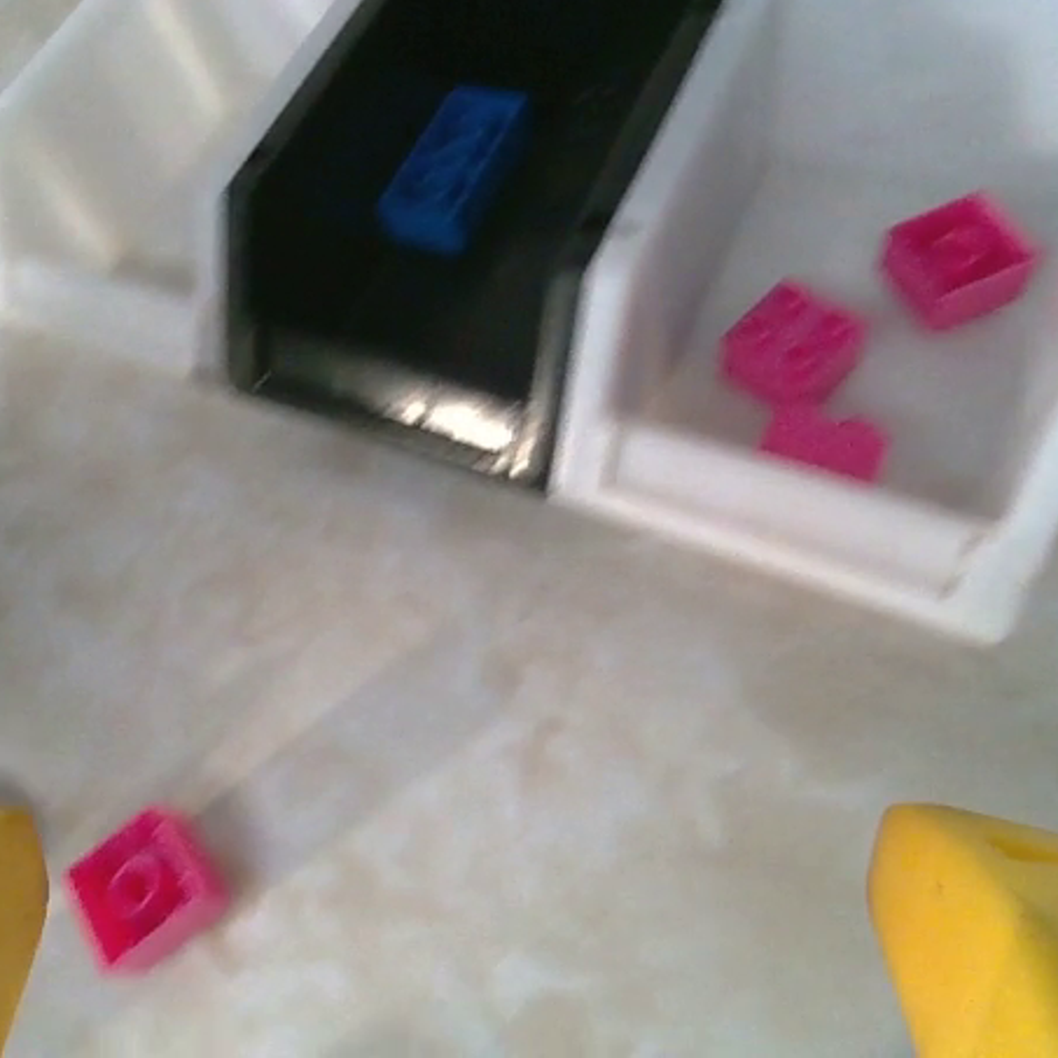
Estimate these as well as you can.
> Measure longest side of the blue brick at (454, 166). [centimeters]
Approximately 7.2 cm.
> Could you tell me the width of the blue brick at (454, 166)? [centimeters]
Approximately 3.6 cm.
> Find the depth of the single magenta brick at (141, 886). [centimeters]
Approximately 24.9 cm.
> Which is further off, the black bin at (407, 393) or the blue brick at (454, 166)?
The blue brick.
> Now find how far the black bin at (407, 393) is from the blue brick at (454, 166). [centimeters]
Approximately 11.2 cm.
